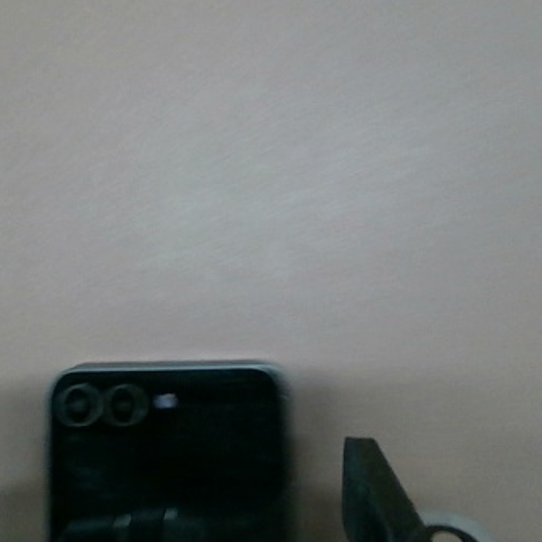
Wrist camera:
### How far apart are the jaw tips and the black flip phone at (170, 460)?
17 millimeters

